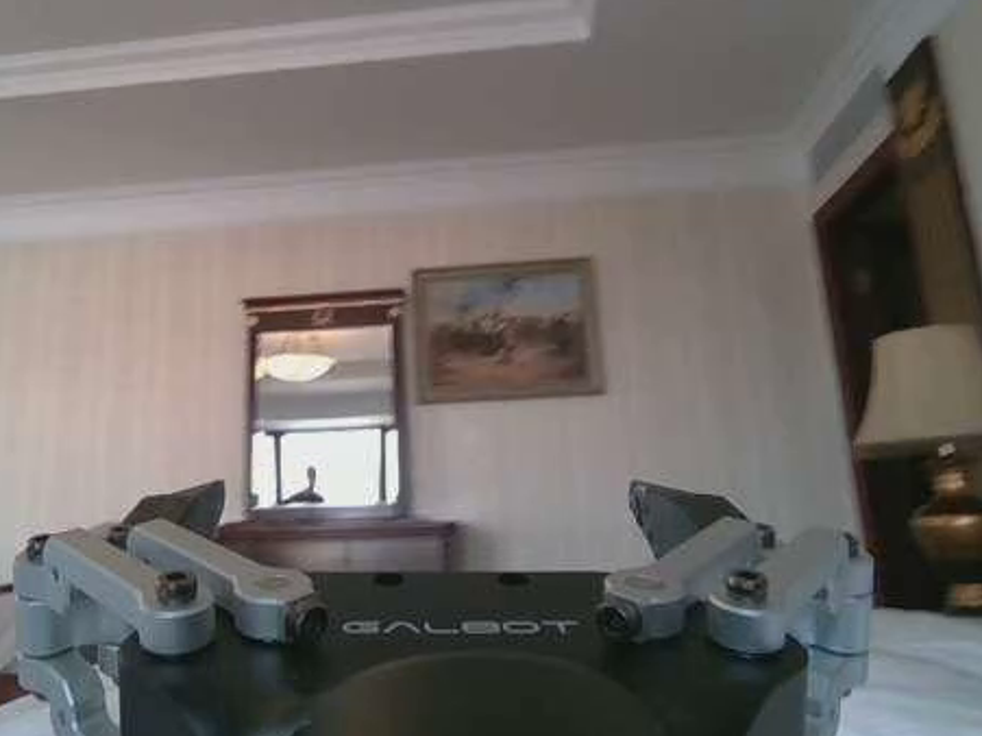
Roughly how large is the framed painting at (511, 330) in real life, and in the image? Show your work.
True size ≈ 77.1 cm
Edge pixels: (417, 337), (597, 325)
Size in pixels = sqrt((597 - 417)^2 + (337 - 325)^2) = 180 px
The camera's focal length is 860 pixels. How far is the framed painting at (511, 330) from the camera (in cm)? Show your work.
Depth = focal length * true size / size in pixels = 860 * 77.1 / 180 = 368.4 cm
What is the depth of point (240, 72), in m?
3.086
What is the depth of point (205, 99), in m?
3.258
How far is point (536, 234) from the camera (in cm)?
377.9
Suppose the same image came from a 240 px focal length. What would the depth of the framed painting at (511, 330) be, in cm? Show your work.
Depth = focal length * true size / size in pixels = 240 * 77.1 / 180 = 102.8 cm
